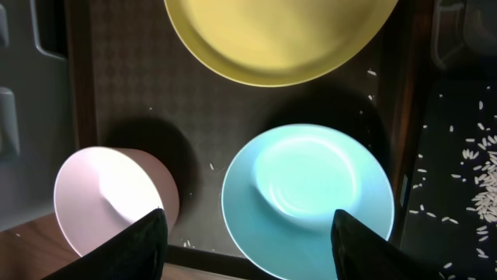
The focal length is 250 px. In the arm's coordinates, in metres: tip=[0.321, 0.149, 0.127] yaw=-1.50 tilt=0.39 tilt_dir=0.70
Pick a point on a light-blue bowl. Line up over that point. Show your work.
Light-blue bowl: at (304, 173)
Going straight down, the gripper lands at: (282, 161)
Error right in the picture ≈ 0.019 m
Error up in the picture ≈ -0.009 m
Picture right, in the arm's axes = (cos(yaw), sin(yaw)) = (cos(-1.50), sin(-1.50)) = (0.071, -0.997)
Picture up, in the arm's axes = (-sin(yaw), cos(yaw)) = (0.997, 0.071)
Move = error right × picture right + error up × picture up = 0.019 × (0.071, -0.997) + (-0.009) × (0.997, 0.071) = (-0.008, -0.020) m
New position = tip + move = (0.321, 0.149) + (-0.008, -0.020) = (0.313, 0.129) m
Length of the move = √((-0.008)² + (-0.020)²) = 0.022 m
Lined up before the move (within 0.02 m)? 0.022 ≥ 0.02, so no
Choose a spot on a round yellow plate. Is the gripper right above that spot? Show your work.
Round yellow plate: at (272, 43)
Going straight down, the gripper lands at: (282, 161)
Error right in the picture ≈ -0.010 m
Error up in the picture ≈ 0.100 m
Picture right, in the arm's axes = (cos(yaw), sin(yaw)) = (cos(-1.50), sin(-1.50)) = (0.071, -0.997)
Picture up, in the arm's axes = (-sin(yaw), cos(yaw)) = (0.997, 0.071)
Move = error right × picture right + error up × picture up = -0.010 × (0.071, -0.997) + 0.100 × (0.997, 0.071) = (0.099, 0.017) m
New position = tip + move = (0.321, 0.149) + (0.099, 0.017) = (0.420, 0.166) m
Length of the move = √(0.099² + 0.017²) = 0.100 m
Lined up (within 0.02 m)? 0.100 ≥ 0.02, so no
